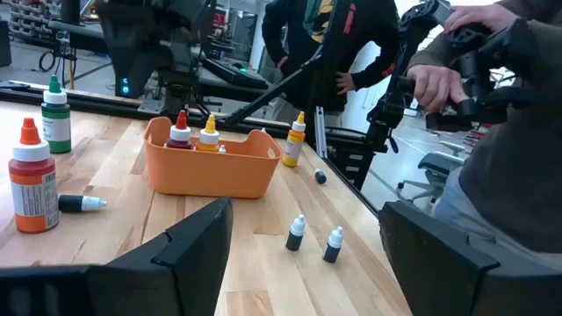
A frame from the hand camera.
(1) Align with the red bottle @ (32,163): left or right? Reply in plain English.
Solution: Relative to the end effector, the red bottle @ (32,163) falls on the left.
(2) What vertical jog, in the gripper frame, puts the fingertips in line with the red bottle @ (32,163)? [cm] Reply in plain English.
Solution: The gripper's vertical error to the red bottle @ (32,163), expressed in its own frame, is 4 cm down.
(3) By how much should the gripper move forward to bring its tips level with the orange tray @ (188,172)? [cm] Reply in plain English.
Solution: The approach depth from the fingertips to the orange tray @ (188,172) is about 29 cm.
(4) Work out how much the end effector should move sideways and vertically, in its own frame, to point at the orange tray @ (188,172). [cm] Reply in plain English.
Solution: The sideways and vertical offset from the gripper's axis to the orange tray @ (188,172) is 15 cm left and 10 cm down.
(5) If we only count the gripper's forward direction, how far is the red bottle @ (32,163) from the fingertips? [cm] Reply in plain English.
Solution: To be level with the red bottle @ (32,163), the gripper must still advance 17 cm.
